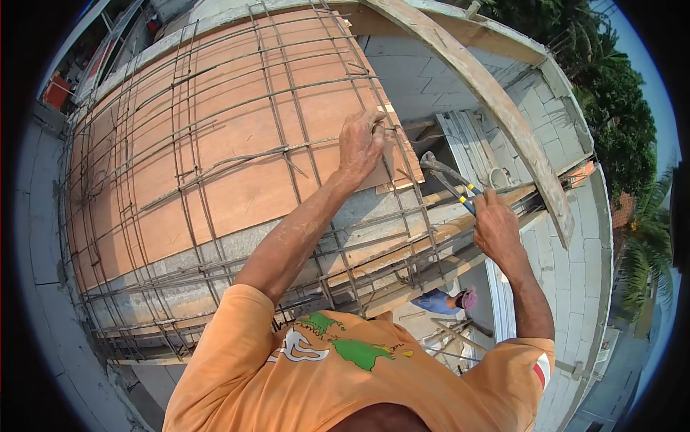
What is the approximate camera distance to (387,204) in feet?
1.453

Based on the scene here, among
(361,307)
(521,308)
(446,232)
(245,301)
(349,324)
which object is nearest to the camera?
(245,301)

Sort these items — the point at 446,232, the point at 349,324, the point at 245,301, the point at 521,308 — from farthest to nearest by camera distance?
1. the point at 446,232
2. the point at 349,324
3. the point at 521,308
4. the point at 245,301

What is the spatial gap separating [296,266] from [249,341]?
13.2cm

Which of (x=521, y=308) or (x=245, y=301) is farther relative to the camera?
(x=521, y=308)

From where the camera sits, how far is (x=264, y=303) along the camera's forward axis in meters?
0.251

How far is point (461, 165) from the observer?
1.741 metres

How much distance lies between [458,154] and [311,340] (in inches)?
75.94

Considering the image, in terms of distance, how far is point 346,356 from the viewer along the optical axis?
22.6 cm

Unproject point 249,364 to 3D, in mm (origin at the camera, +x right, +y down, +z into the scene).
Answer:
(-103, 149, 167)

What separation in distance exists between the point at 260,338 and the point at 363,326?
0.718 ft

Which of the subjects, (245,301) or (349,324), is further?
(349,324)

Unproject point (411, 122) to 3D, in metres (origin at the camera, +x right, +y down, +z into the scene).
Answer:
(0.564, -0.899, 1.928)

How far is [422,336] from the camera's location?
3507 mm

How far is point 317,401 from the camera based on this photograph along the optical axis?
0.138 m

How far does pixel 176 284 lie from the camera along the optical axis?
0.341 meters

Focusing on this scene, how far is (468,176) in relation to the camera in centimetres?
174.7

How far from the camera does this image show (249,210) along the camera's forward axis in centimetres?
38.4

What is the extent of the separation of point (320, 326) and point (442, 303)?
2053 mm

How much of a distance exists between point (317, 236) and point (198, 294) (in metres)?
0.306

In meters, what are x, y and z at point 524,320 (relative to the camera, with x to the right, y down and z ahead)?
(0.282, 0.171, 0.247)

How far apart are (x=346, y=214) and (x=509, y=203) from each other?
47.4cm
